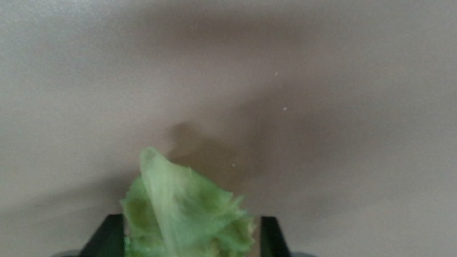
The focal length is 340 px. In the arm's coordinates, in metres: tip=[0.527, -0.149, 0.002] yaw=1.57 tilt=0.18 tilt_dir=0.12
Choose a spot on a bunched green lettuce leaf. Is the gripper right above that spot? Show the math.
Bunched green lettuce leaf: pixel (183, 231)
Where the gripper would land: (194, 232)
Offset right in the image ≈ -0.003 m
Offset up in the image ≈ 0.017 m
Image right, in the arm's axes = (cos(yaw), sin(yaw)) = (cos(1.57), sin(1.57)) = (0.001, 1.000)
Image up, in the arm's axes = (-sin(yaw), cos(yaw)) = (-1.000, 0.001)
Move = offset right × image right + offset up × image up = -0.003 × (0.001, 1.000) + 0.017 × (-1.000, 0.001) = (-0.017, -0.003) m
Target = tip + move = (0.527, -0.149) + (-0.017, -0.003) = (0.510, -0.152) m
Distance to move = √((-0.017)² + (-0.003)²) = 0.017 m
Lined up (within 0.02 m)? 0.017 < 0.02, so yes
